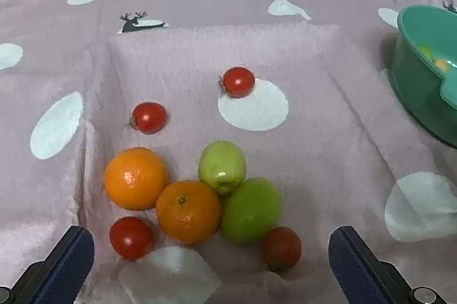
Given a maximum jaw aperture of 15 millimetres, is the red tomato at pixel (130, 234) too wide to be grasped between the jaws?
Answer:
Yes.
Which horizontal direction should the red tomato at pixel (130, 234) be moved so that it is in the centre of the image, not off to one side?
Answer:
right
